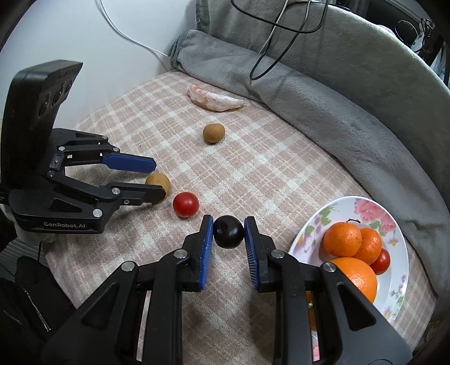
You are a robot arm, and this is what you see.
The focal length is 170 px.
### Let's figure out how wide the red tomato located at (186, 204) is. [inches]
1.0 in

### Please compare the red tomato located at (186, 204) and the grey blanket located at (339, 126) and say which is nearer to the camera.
the red tomato

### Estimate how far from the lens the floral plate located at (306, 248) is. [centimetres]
12.8 cm

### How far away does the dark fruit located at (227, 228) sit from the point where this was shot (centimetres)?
11.4 cm

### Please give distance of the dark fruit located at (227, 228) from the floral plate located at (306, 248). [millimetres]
74 mm

